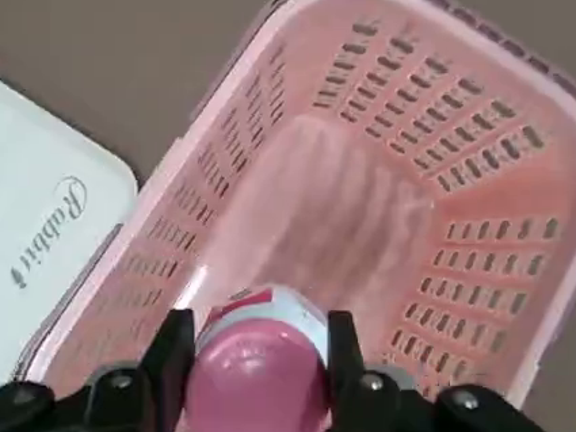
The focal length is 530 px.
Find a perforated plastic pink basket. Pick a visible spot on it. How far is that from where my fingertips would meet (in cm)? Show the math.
Where the fingertips would meet: pixel (261, 336), depth ≈ 15.6 cm
Perforated plastic pink basket: pixel (385, 161), depth ≈ 41.6 cm
Ahead = object depth - fingertip depth = 41.6 - 15.6 = 26.0 cm
Right of the fingertips ≈ 8.4 cm
Down from the fingertips ≈ -5.4 cm
Distance = √(ahead² + right² + down²) = √(26.0² + 8.4² + (-5.4)²) = 27.9 cm
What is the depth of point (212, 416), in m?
0.131
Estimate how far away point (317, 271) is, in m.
0.399
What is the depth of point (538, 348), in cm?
24.2
